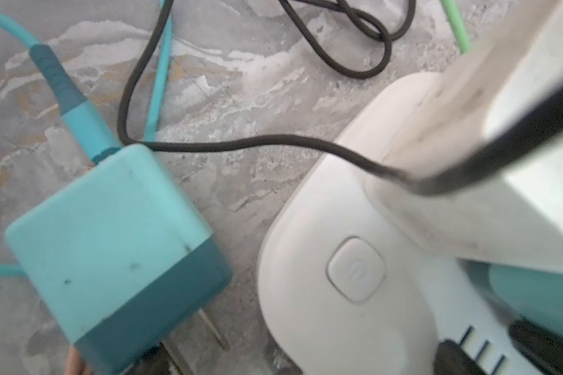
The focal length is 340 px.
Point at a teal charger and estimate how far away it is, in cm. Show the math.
Pixel: (117, 254)
Edge pixels: (69, 184), (171, 329)
Size in pixels = sqrt((171 - 69)^2 + (329 - 184)^2) = 177 px
Real size: about 4.4 cm
Depth = focal length * real size / size in pixels = 340 * 4.4 / 177 = 8.5 cm
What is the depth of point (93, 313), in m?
0.083
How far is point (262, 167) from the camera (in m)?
0.128
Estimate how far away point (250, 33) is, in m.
0.133
